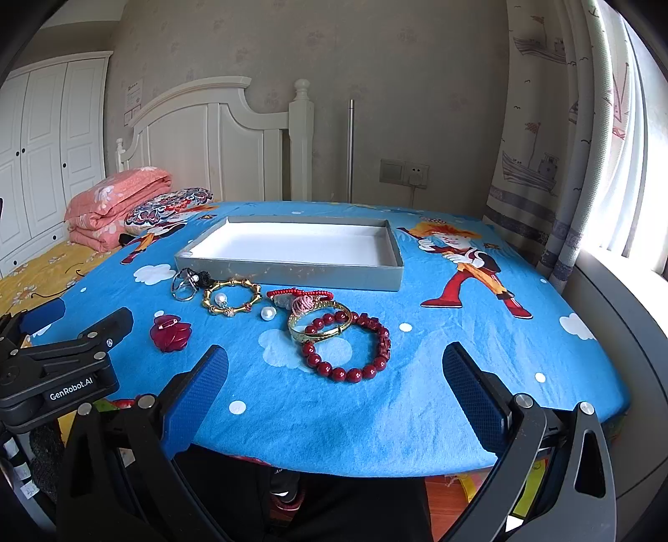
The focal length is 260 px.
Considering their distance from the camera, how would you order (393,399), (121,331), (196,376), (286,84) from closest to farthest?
(196,376)
(121,331)
(393,399)
(286,84)

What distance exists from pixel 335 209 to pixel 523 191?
0.468 m

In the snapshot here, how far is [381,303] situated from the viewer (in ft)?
0.910

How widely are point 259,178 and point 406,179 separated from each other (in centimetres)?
58.8

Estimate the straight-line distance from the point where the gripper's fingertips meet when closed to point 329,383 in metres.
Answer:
0.073

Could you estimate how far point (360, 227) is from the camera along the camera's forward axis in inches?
16.99

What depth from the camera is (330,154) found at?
0.907m

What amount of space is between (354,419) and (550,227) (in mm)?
620

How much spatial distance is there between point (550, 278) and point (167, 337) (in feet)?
1.817

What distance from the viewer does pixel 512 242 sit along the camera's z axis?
521 mm

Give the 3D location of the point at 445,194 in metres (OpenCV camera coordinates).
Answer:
(0.399, -0.298, 0.846)

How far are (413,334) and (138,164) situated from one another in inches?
71.43

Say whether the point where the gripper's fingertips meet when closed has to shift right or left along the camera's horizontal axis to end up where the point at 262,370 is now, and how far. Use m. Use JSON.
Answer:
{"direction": "left", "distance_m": 0.060}

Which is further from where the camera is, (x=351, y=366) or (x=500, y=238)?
(x=500, y=238)

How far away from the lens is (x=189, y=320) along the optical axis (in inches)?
9.41

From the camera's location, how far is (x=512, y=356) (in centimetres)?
19.9

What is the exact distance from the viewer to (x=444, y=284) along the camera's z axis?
314 mm

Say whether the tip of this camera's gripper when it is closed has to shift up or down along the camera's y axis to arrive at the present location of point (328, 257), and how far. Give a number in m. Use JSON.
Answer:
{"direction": "up", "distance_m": 0.063}

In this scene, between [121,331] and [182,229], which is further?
[182,229]

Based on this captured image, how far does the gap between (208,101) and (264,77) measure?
0.293 metres

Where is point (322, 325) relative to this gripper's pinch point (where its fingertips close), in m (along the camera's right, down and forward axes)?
(-0.013, 0.009, 0.105)

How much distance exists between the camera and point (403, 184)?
2.892 ft

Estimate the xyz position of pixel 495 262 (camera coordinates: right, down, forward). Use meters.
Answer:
(0.269, -0.022, 0.376)

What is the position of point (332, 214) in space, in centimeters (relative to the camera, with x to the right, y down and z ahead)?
(-0.6, -13.3, 55.2)

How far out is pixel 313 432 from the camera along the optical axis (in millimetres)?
148

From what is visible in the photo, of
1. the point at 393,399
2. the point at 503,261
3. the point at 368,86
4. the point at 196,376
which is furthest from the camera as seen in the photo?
the point at 368,86

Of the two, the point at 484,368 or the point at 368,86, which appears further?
the point at 368,86
